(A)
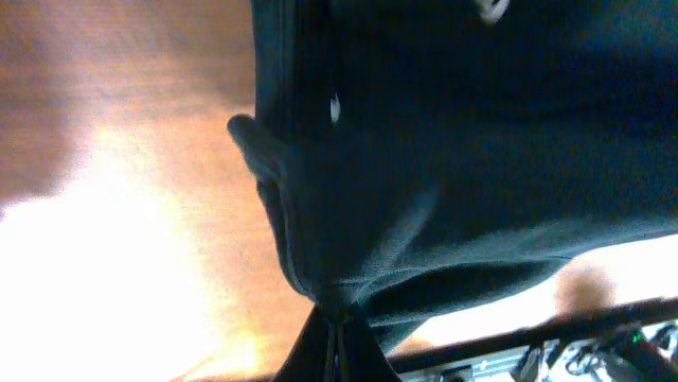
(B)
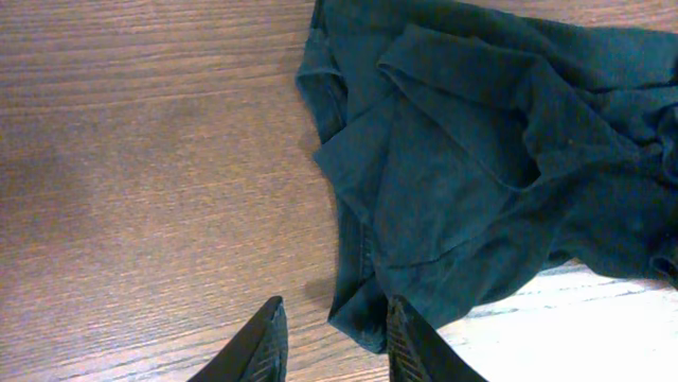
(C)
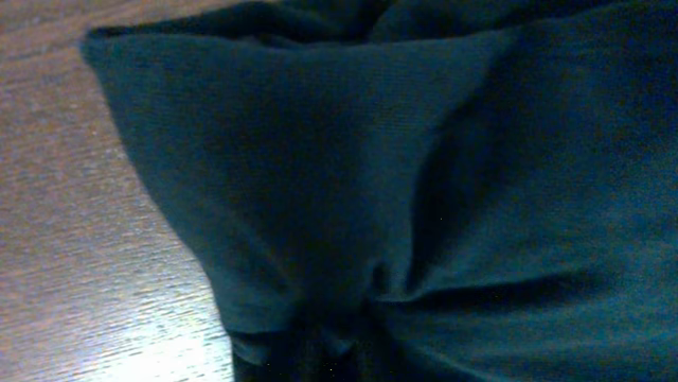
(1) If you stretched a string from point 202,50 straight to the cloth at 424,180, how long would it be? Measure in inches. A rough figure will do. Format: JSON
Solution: {"value_in": 3}
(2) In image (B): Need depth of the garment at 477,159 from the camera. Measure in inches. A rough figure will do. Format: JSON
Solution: {"value_in": 8}
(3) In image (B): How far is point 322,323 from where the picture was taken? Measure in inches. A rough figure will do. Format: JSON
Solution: {"value_in": 8}
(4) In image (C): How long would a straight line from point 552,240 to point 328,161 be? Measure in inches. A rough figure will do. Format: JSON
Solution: {"value_in": 3}
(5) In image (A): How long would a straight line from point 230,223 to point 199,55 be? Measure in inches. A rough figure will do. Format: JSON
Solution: {"value_in": 5}
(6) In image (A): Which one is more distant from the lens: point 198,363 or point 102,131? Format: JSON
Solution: {"value": "point 198,363"}
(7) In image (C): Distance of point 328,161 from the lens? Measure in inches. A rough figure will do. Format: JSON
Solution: {"value_in": 4}
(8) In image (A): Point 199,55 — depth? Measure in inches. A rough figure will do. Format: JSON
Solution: {"value_in": 7}
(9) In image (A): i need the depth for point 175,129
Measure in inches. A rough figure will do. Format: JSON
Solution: {"value_in": 8}
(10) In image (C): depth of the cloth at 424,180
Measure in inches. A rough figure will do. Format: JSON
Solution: {"value_in": 4}
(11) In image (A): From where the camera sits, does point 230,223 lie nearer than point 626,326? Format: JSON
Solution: {"value": true}
